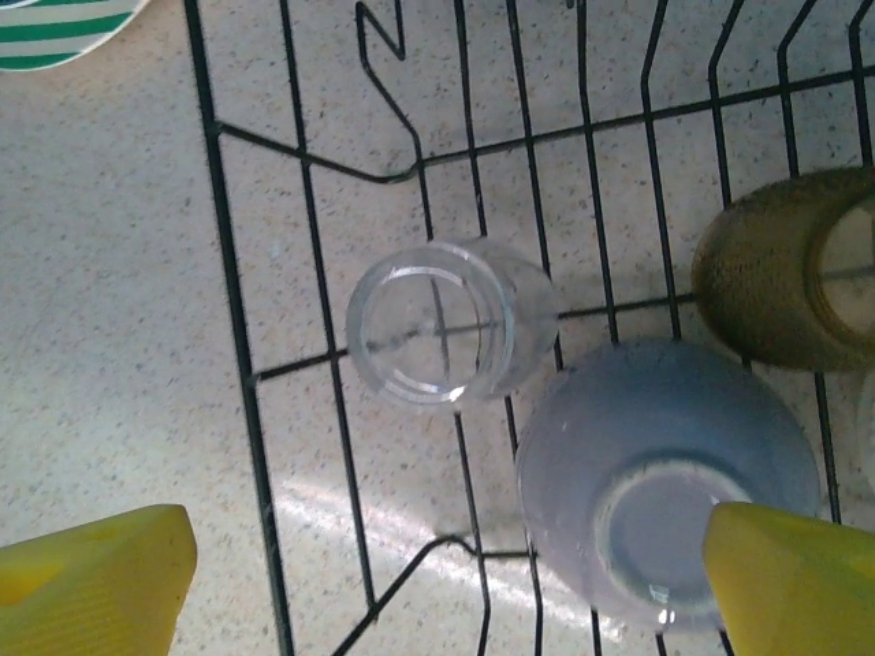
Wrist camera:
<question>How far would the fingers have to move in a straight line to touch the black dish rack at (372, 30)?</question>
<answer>approx. 267 mm</answer>
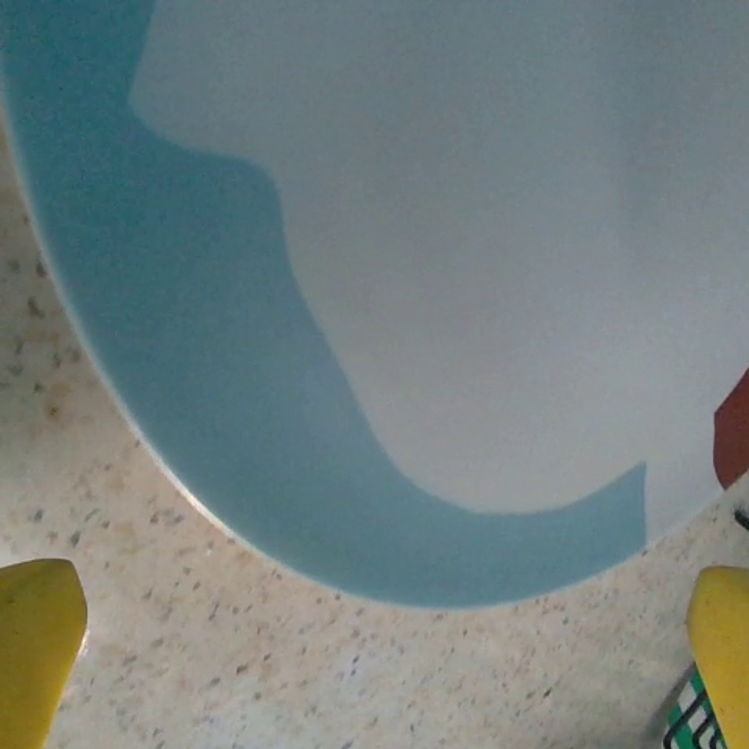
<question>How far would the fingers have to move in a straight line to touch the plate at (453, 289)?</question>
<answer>approx. 63 mm</answer>
